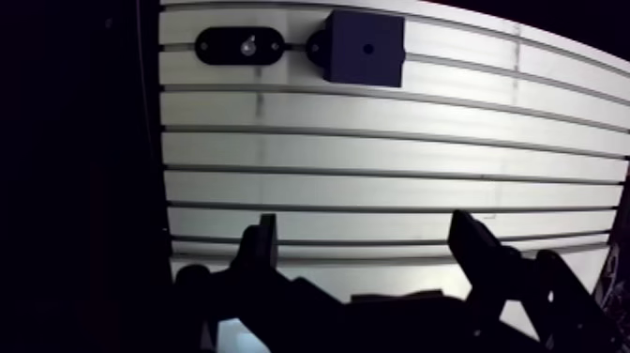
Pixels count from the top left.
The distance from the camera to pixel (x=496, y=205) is 0.477 m.
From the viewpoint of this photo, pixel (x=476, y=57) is 0.410 m away.
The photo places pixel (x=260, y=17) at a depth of 0.388 m.
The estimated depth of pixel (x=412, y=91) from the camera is 0.422 m.
